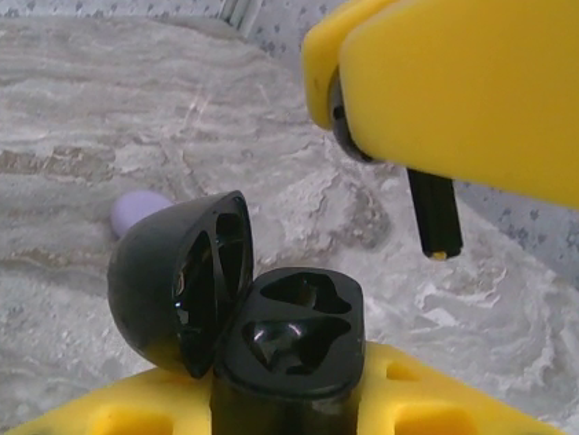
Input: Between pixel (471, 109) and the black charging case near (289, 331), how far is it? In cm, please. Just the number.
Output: 4.1
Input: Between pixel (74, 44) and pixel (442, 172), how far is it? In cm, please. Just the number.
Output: 57.3
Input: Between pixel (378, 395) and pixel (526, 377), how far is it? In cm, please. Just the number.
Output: 44.3
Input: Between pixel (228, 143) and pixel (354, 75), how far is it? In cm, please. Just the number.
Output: 48.0
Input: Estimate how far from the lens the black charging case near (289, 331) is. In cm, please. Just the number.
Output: 7.9
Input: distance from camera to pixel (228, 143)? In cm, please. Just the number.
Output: 53.5
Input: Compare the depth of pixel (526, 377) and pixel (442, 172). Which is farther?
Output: pixel (526, 377)
